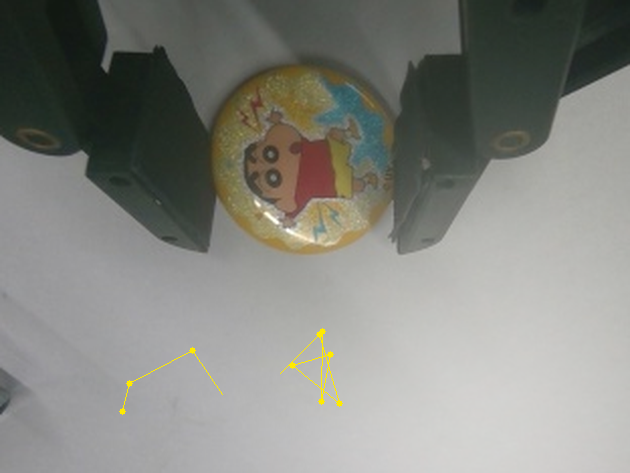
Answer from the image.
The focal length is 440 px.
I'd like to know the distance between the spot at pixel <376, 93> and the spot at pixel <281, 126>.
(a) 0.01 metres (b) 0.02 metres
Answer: (b)
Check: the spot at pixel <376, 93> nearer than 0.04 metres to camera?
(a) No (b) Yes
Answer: (a)
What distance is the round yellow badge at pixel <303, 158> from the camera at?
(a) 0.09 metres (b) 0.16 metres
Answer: (a)
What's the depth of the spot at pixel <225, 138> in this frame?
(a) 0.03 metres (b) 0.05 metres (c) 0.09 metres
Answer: (c)
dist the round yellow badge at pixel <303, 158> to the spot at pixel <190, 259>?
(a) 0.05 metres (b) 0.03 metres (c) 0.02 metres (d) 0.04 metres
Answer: (a)
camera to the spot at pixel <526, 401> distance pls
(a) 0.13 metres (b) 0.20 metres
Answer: (a)
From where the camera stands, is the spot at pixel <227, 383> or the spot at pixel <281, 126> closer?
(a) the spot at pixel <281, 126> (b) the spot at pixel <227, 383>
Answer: (a)
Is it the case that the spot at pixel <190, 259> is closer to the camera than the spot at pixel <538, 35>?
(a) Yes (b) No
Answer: (b)
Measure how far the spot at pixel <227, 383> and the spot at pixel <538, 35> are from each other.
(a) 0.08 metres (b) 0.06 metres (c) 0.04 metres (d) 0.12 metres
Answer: (d)
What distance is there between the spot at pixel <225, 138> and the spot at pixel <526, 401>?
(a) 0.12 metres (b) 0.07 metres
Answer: (a)
